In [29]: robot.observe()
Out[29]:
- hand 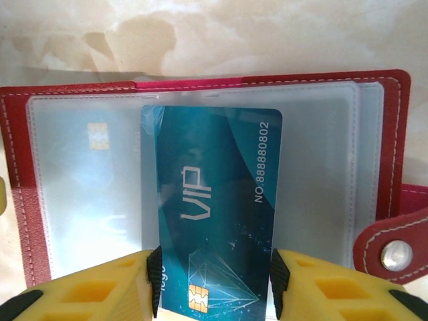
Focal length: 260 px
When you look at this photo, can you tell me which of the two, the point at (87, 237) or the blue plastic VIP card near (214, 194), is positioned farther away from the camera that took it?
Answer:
The point at (87, 237).
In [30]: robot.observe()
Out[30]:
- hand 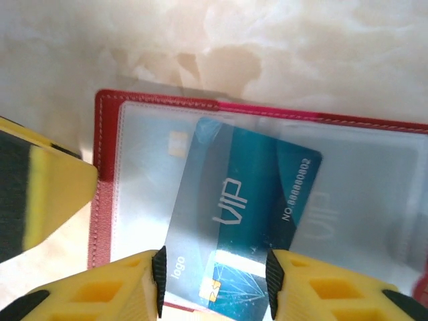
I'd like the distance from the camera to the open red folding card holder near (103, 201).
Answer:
About 5.2 inches.
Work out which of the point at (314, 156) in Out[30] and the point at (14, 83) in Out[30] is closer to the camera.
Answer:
The point at (314, 156) in Out[30].
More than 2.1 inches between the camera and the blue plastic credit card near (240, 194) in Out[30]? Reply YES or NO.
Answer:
YES.
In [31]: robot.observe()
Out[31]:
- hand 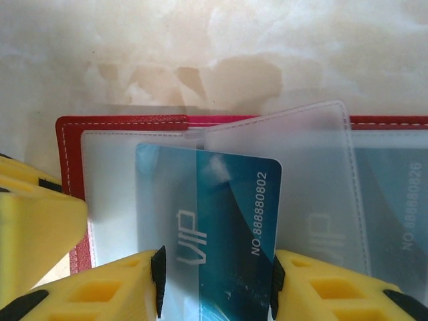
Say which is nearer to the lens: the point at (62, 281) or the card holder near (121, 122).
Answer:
The point at (62, 281).
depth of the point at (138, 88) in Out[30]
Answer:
About 5.2 inches.
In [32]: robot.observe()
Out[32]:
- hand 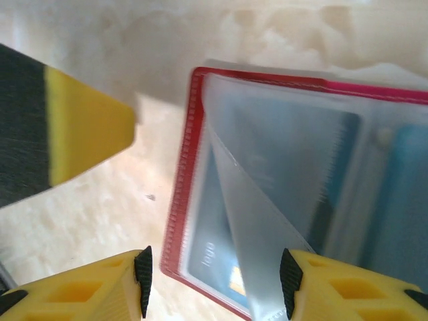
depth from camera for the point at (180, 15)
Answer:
About 5.1 inches.
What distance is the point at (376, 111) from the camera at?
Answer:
About 3.2 inches.
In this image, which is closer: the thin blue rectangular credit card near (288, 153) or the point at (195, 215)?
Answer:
The thin blue rectangular credit card near (288, 153).
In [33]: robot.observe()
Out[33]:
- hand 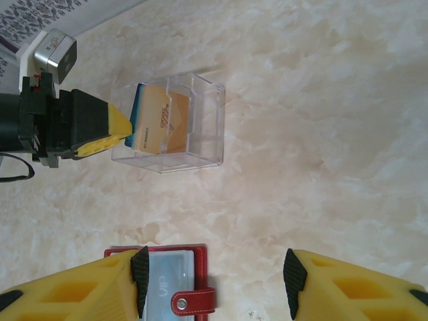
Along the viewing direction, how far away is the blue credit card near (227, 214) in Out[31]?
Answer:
About 3.4 inches.
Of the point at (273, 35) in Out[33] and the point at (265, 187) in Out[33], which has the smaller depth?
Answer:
The point at (265, 187) in Out[33].
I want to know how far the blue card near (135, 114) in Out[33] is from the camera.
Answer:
About 12.2 inches.
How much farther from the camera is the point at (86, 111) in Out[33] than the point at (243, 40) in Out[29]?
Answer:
6.2 inches.
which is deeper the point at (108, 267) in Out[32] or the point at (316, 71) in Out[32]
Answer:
The point at (316, 71) in Out[32].
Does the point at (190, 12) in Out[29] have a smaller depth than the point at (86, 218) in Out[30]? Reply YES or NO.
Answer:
YES.
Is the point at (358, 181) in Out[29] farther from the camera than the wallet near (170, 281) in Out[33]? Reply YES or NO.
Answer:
NO.
